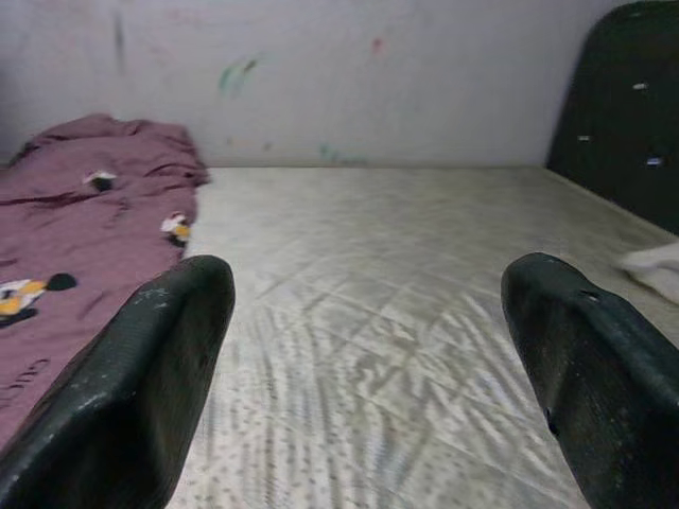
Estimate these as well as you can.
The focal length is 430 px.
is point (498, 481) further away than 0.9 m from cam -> No.
